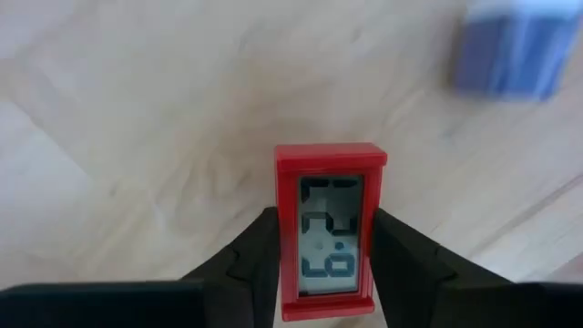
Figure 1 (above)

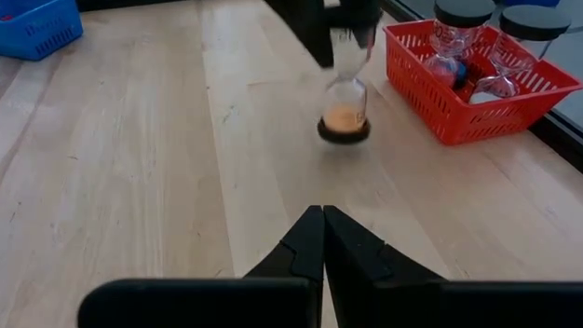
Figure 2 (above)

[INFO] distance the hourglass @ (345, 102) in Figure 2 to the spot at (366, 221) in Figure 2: 9.5 cm
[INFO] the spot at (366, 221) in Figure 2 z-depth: 23.0 cm
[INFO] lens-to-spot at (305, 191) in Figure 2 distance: 25.1 cm
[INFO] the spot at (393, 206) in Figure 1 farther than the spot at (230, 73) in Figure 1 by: 2.6 cm
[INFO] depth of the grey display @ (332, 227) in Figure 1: 10.0 cm
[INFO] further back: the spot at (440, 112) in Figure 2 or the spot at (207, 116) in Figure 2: the spot at (207, 116) in Figure 2
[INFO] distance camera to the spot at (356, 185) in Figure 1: 9.6 cm
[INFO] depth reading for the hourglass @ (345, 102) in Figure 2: 24.7 cm
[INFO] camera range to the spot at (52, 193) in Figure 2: 25.5 cm
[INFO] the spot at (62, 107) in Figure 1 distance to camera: 11.1 cm
